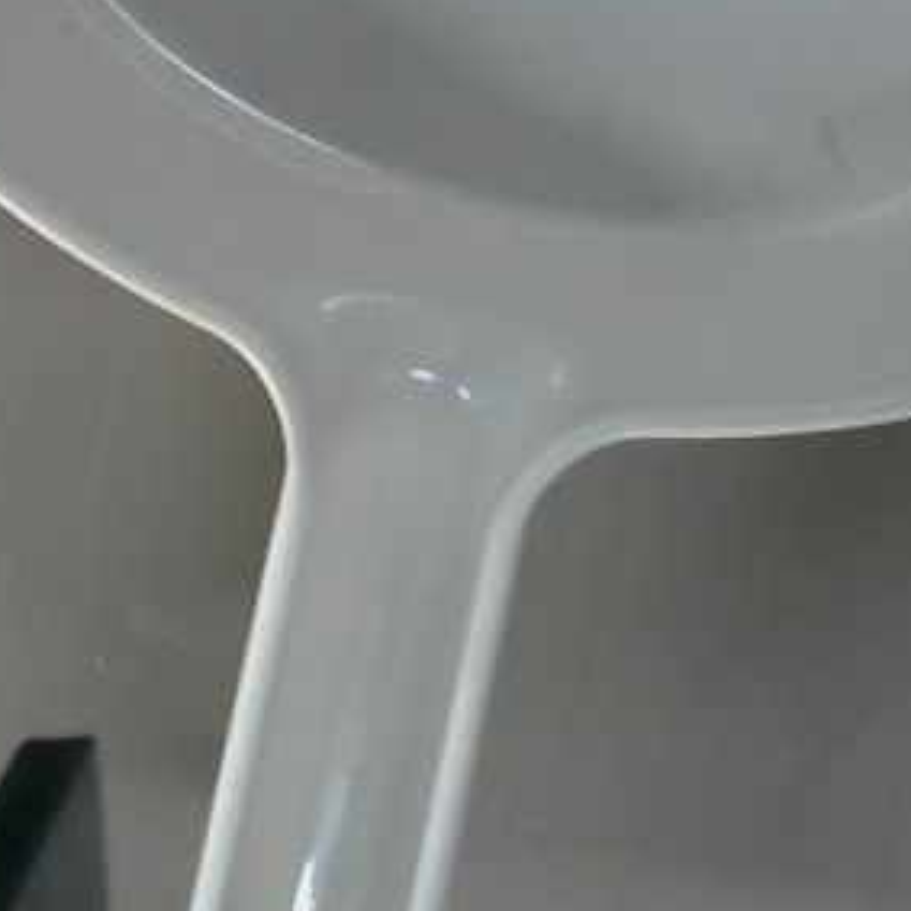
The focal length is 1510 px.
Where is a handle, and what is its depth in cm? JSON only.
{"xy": [423, 426], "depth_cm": 21.4}
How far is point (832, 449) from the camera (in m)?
0.247
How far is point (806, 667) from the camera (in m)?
0.259
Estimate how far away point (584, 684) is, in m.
0.263
